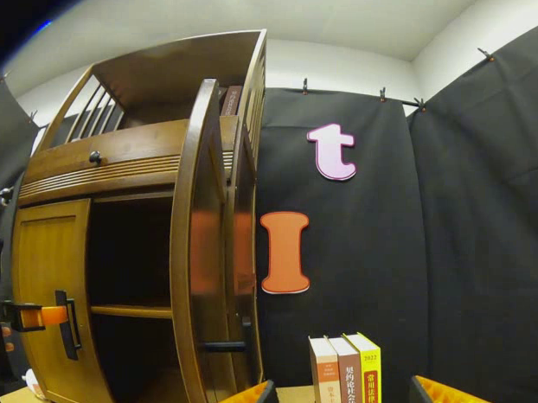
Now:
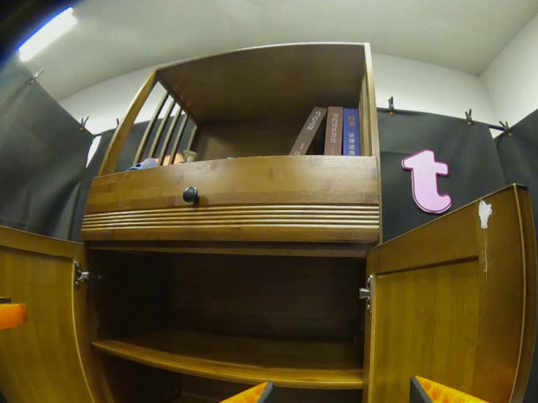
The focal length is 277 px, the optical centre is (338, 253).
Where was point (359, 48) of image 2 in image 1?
[255, 34]
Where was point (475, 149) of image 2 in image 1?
[385, 122]
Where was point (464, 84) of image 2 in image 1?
[393, 68]
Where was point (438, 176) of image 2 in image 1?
[344, 147]
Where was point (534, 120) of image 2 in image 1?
[445, 94]
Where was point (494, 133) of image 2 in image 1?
[408, 109]
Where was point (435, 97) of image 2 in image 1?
[359, 79]
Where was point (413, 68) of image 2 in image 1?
[344, 55]
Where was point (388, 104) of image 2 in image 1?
[302, 85]
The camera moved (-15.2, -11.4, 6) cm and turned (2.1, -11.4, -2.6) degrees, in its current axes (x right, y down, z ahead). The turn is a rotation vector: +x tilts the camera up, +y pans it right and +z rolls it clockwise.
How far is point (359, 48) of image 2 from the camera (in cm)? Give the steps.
Match in image 1: (255, 34)
Lens distortion: too large to triangulate
Depth by eye: about 52.8 cm
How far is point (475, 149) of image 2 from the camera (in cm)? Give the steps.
Match in image 1: (385, 122)
Lens distortion: too large to triangulate
Depth by eye: about 113.5 cm
